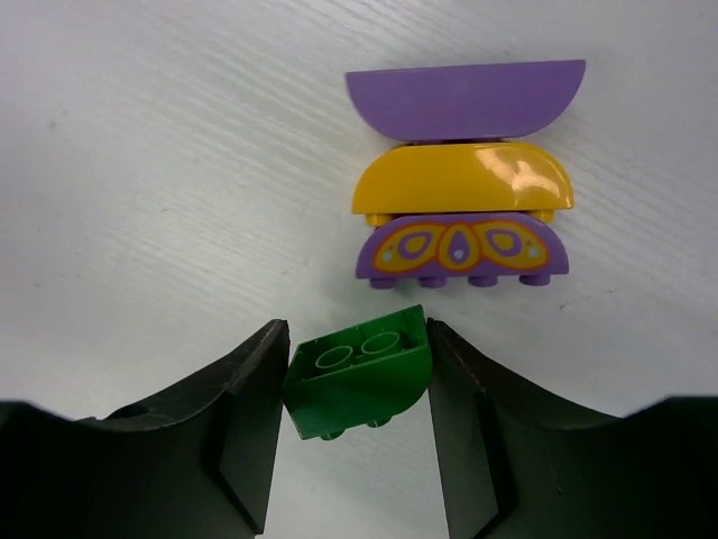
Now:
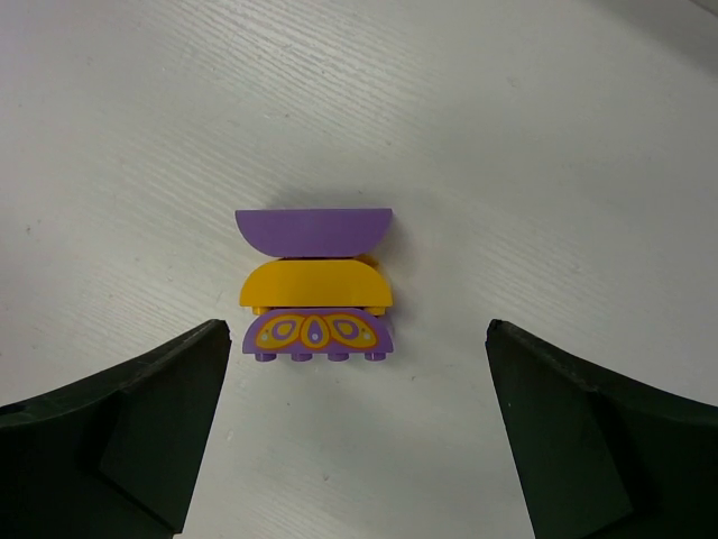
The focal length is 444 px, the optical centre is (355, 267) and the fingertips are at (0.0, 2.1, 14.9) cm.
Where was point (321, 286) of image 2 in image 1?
[469, 183]
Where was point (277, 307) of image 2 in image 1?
[405, 213]
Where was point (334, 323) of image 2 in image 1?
[487, 235]
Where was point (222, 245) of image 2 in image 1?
[309, 136]
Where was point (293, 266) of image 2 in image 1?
[430, 154]
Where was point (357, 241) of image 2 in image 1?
[529, 113]
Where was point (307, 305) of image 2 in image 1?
[449, 211]
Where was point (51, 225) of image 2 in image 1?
[80, 117]
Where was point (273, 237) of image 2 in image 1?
[402, 111]
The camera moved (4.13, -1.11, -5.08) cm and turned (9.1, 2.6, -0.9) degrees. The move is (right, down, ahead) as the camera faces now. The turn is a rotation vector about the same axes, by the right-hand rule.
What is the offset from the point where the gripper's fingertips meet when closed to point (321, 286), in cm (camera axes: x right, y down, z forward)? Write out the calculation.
Same point in image 1: (469, 183)
Lens distortion: small
Corrected for the turn = (469, 183) rotated by (-9.1, -2.6, 0.9) degrees = (447, 257)
Disparity in x = 447 - 321 = 126 px
Pixels from centre = 447 - 355 = 92 px
Depth = (focal length * move right - pixels from centre * move ahead) / disparity = (444 * 4.13 - 92 * (-5.08)) / 126 = (1833.72 - (-467.36)) / 126 = 2301.08 / 126 = 18.3 cm
Right of the camera = (x - centre x) * depth / focal length = (321 - 355) * 18.3 / 444 = -1.4 cm
Down from the camera = (y - centre y) * depth / focal length = (286 - 267) * 18.3 / 444 = 0.8 cm
From the fingertips = (right, down, depth) - fingertips = (-1.4, 0.8, 18.3) - (0.0, 2.1, 14.9) = (-1.4, -1.3, 3.4) cm
Would the fingertips close on that exact spot? no
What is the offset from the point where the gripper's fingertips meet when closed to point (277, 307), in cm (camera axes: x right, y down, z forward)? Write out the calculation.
Same point in image 1: (405, 213)
Lens distortion: small
Corrected for the turn = (405, 213) rotated by (-9.1, -2.6, 0.9) degrees = (385, 284)
Disparity in x = 385 - 277 = 108 px
Pixels from centre = 385 - 355 = 30 px
Depth = (focal length * move right - pixels from centre * move ahead) / disparity = (444 * 4.13 - 30 * (-5.08)) / 108 = (1833.72 - (-152.4)) / 108 = 1986.12 / 108 = 18.4 cm
Right of the camera = (x - centre x) * depth / focal length = (277 - 355) * 18.4 / 444 = -3.2 cm
Down from the camera = (y - centre y) * depth / focal length = (307 - 267) * 18.4 / 444 = 1.7 cm
From the fingertips = (right, down, depth) - fingertips = (-3.2, 1.7, 18.4) - (0.0, 2.1, 14.9) = (-3.2, -0.4, 3.5) cm
Would the fingertips close on that exact spot? no
